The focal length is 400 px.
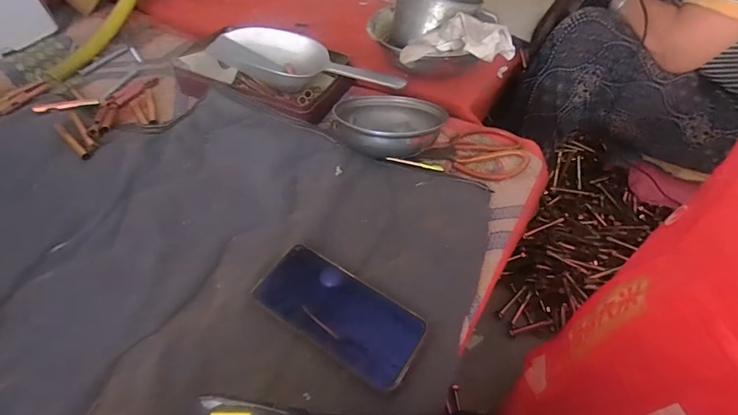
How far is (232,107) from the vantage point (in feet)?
1.940

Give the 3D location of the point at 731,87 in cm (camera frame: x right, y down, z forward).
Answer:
(62.7, -20.8, 69.6)

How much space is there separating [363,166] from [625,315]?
339 mm

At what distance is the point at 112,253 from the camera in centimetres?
44.5

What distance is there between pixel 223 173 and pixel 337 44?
33.0 cm

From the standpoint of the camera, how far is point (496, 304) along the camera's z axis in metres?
0.913

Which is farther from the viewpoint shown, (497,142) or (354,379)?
(497,142)

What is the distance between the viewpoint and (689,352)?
0.353 m

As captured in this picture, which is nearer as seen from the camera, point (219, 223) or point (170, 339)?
point (170, 339)

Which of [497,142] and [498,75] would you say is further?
[498,75]

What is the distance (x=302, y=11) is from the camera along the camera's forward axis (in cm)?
79.1

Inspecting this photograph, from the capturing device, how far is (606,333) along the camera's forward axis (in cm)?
46.4

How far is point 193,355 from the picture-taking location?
369 millimetres

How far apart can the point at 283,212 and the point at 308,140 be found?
0.124 metres

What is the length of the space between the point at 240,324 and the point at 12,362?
7.92 inches

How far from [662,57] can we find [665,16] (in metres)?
0.063

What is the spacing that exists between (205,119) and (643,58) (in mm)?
711

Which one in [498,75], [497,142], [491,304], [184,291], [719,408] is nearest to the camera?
[719,408]

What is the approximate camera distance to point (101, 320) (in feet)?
1.274

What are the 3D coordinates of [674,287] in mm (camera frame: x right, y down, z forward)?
(286, 75, 377)

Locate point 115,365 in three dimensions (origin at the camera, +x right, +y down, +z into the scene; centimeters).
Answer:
(-22.9, 14.2, 36.3)

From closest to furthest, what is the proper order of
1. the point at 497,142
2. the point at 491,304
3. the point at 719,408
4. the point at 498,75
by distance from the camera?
the point at 719,408 → the point at 497,142 → the point at 498,75 → the point at 491,304

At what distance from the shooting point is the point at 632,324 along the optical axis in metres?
0.420
